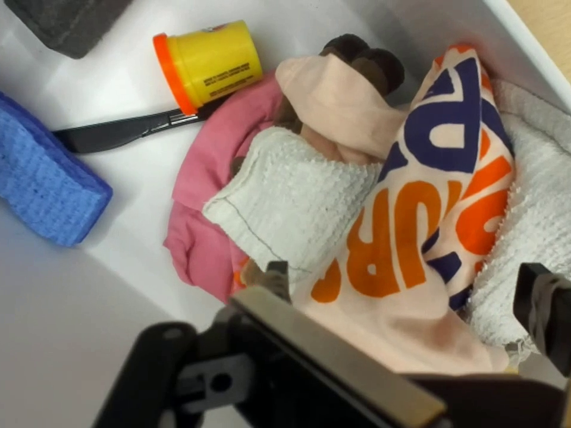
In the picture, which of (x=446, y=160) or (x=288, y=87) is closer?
(x=446, y=160)

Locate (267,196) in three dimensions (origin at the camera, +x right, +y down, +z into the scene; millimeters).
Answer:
(-9, -9, 221)

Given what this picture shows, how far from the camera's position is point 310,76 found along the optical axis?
213mm

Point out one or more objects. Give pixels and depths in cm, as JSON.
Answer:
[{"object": "pink cloth", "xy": [203, 238], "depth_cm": 32.1}, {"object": "blue sponge", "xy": [22, 160], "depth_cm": 30.4}, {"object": "yellow tub", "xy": [212, 65], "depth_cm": 26.3}, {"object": "black knife", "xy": [112, 134], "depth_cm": 31.3}]

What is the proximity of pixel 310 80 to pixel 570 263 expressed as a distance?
143 mm

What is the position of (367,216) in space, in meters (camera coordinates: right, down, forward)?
(0.033, 0.001, 0.173)

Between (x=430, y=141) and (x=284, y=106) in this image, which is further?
(x=284, y=106)

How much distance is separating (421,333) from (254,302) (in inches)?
3.59

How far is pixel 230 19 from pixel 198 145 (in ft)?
0.28

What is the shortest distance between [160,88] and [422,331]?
240 millimetres

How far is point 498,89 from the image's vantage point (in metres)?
0.19

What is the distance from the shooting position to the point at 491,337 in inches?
7.81

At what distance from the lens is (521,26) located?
150 mm

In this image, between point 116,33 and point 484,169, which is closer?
point 484,169

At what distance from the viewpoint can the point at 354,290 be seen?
6.74 inches

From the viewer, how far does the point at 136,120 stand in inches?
12.20

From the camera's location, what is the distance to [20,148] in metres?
0.30

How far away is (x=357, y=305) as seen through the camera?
0.17 m
